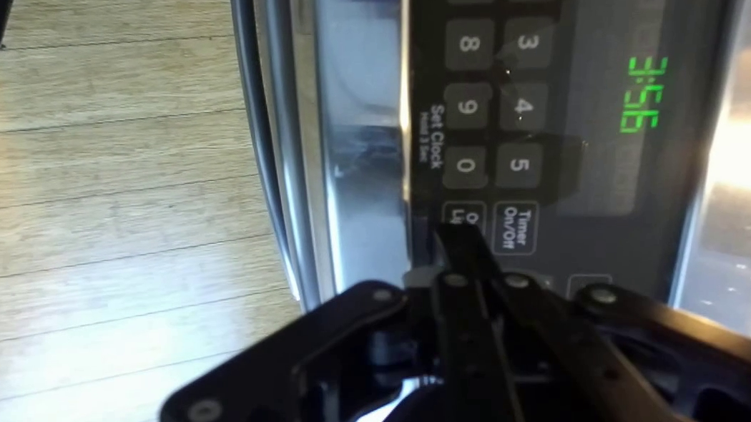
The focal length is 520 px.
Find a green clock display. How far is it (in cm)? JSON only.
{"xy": [644, 72], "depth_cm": 15.9}
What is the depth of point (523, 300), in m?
0.12
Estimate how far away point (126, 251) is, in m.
1.06
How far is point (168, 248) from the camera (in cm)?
108.1
